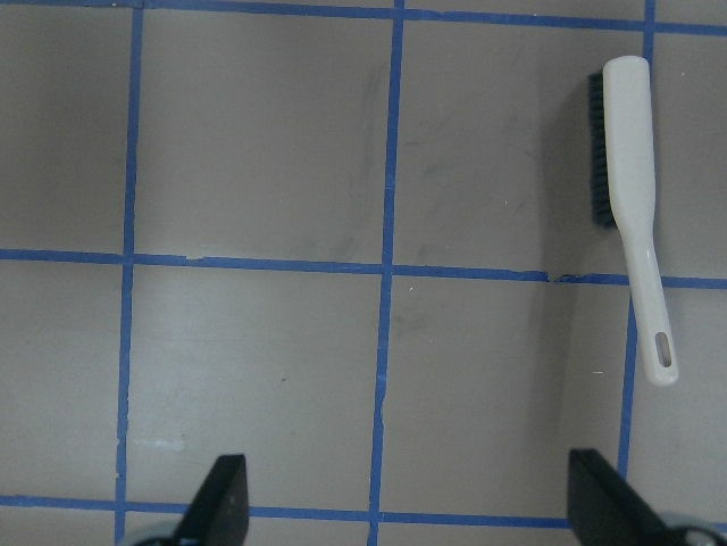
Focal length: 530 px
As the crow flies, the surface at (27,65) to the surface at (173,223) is 200 mm.
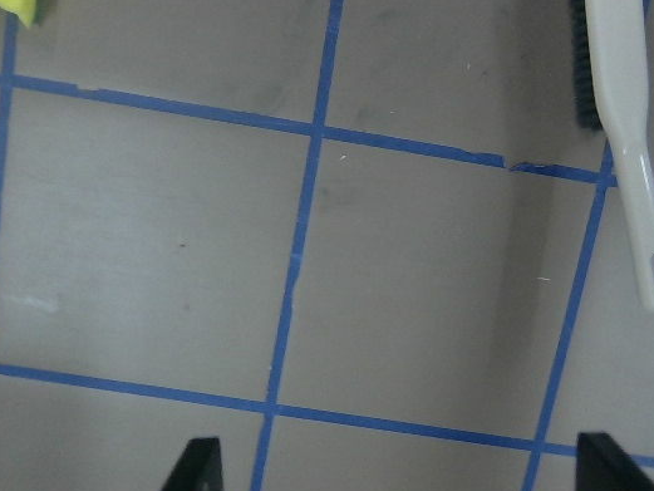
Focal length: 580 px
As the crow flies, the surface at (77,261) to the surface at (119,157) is 94 mm.
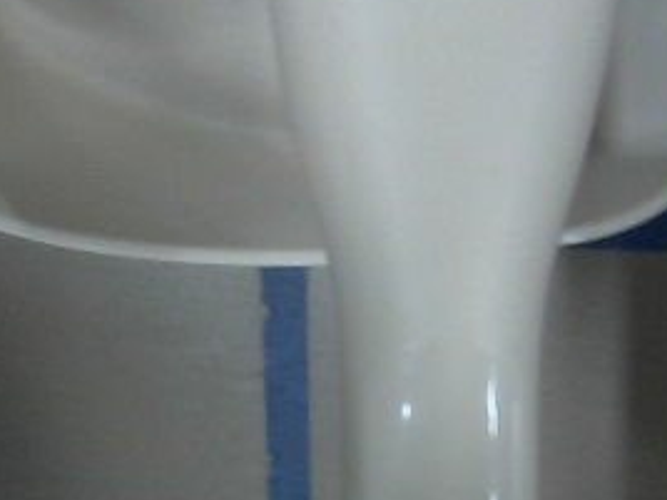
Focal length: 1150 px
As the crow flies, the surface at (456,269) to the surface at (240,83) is 107 mm.
